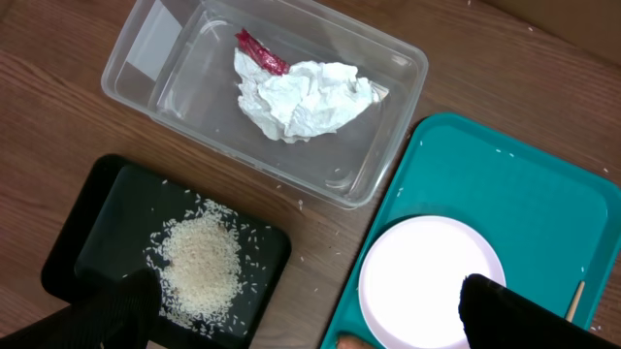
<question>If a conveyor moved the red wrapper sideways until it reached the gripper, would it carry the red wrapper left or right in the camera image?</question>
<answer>right</answer>
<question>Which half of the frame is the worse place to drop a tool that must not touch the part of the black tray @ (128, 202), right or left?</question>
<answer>left</answer>
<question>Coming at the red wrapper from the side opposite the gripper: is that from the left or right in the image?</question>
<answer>left</answer>
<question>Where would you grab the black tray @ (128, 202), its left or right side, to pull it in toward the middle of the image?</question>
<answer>right</answer>
